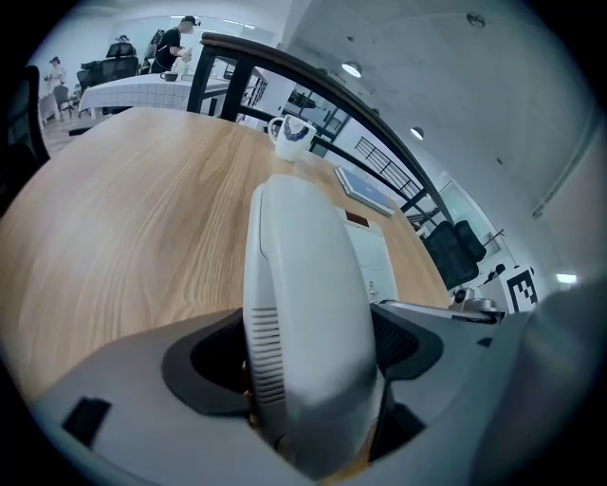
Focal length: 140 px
### Which has the larger depth value, the surface at (210, 221) or the surface at (209, 134)? Answer in a sentence.
The surface at (209, 134) is further away.

### Tell me how far into the scene the surface at (375, 152) sits, measured from the camera. (Unit: mm) Answer in a sentence.
I'd say 4924 millimeters.

### From this vantage point, how far off is the surface at (418, 195) in mm? Tell me briefly.
973 millimeters or so.

### how far between the surface at (375, 152) and the surface at (418, 195)
(Unit: mm) Answer in a sentence.
That's roughly 5424 millimeters.

